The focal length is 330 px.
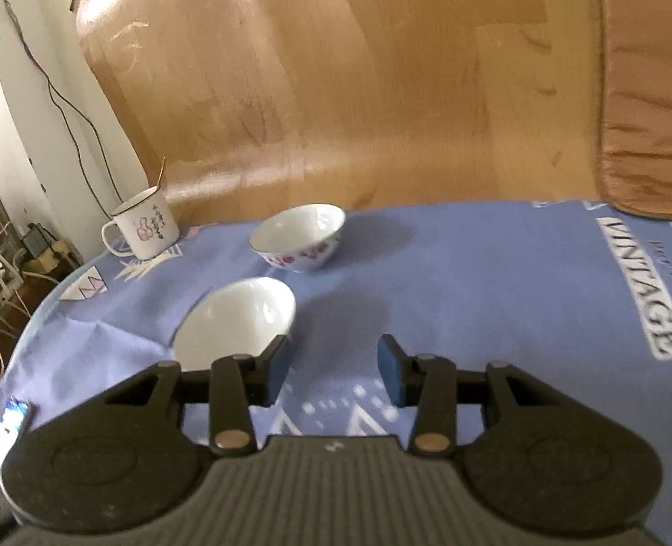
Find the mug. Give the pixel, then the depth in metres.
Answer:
[145,230], 0.420 metres

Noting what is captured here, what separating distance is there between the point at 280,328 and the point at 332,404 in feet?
0.20

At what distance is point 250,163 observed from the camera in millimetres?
463

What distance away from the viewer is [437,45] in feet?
0.95

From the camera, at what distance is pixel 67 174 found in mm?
502

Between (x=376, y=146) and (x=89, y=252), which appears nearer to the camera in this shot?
(x=376, y=146)

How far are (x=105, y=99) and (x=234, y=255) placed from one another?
0.44 meters

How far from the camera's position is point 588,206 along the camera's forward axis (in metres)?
0.26

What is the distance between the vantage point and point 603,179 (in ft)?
0.91

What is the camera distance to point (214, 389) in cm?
7.5

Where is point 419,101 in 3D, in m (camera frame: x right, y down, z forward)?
(0.095, -0.193, 0.338)

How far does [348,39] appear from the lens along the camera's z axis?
1.025 ft

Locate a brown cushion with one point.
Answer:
[654,108]

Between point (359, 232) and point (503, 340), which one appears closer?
point (503, 340)

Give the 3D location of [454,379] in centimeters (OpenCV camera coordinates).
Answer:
(3.1, 2.8, 8.1)

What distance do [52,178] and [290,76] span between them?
52.0cm

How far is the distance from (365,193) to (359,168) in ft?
0.12

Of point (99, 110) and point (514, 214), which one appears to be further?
point (99, 110)

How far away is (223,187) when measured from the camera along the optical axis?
0.49 m
